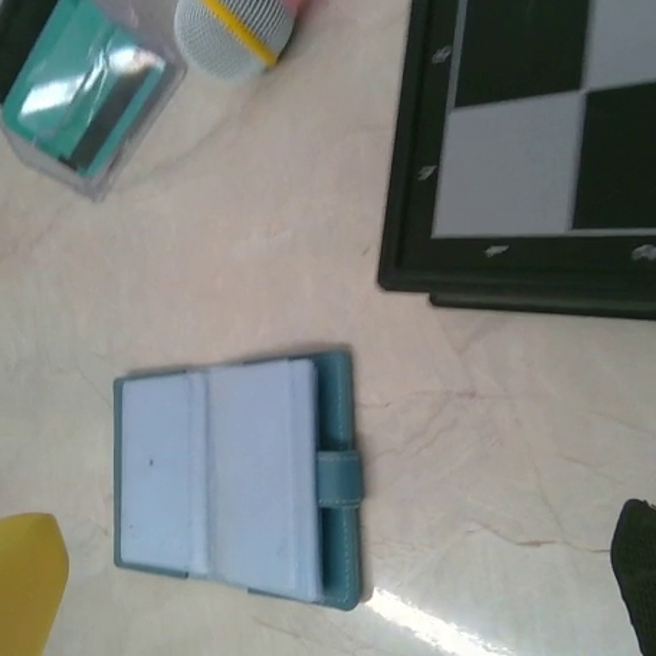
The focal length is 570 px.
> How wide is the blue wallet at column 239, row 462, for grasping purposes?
about 9.7cm
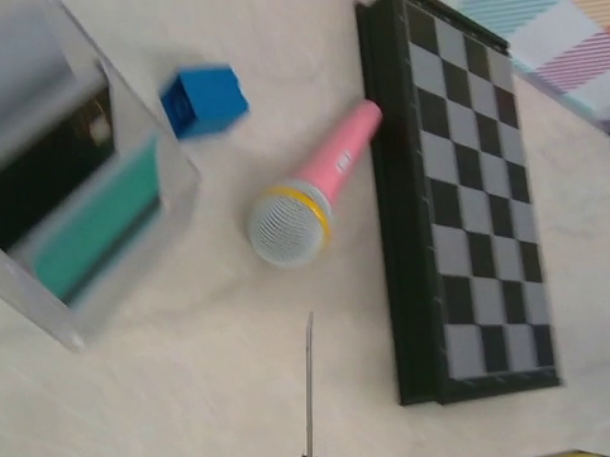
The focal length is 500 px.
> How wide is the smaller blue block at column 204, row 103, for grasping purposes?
about 4.7cm
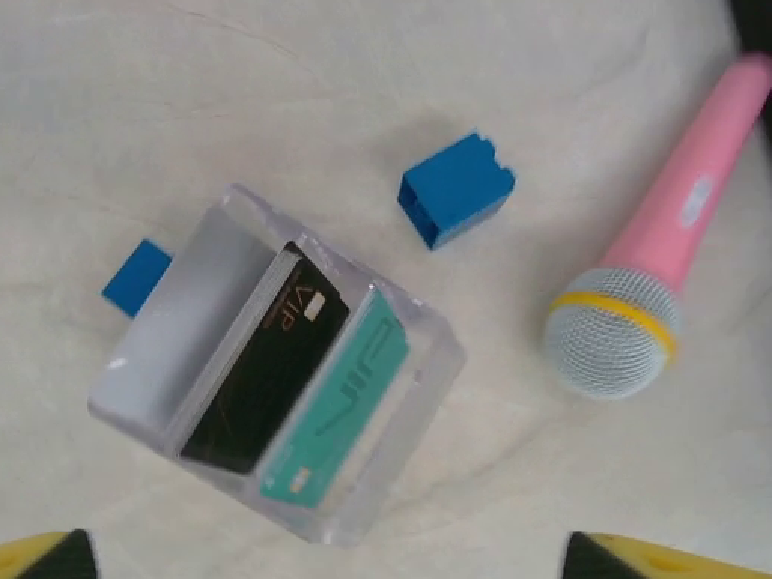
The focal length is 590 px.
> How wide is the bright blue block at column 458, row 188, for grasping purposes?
about 4.6cm
